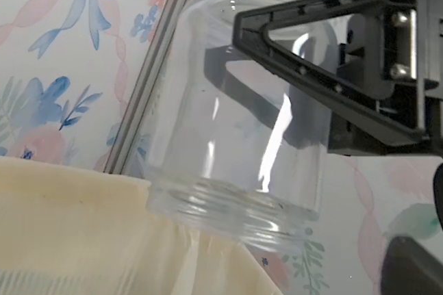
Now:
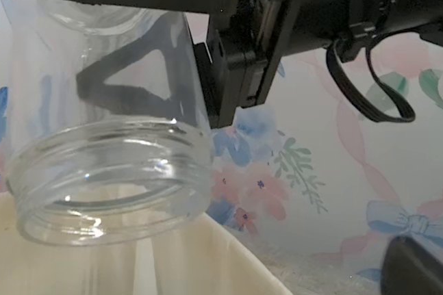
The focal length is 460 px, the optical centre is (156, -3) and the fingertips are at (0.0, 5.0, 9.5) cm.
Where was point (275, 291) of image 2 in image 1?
out of view
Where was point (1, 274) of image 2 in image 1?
[63, 240]
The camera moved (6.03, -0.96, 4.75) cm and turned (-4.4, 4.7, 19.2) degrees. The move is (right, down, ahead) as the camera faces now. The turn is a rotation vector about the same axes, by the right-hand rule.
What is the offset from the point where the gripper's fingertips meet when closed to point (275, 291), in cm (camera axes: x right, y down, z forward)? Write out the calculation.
Match in image 1: out of view, so can't triangulate
Estimated depth: about 24.2 cm
Right of the camera: about 6.3 cm
Down from the camera: about 14.5 cm
From the fingertips = (right, down, depth) - fingertips = (6.3, 14.5, 24.2) - (0.0, 5.0, 9.5) = (6.3, 9.5, 14.7) cm
Between the fingers? no
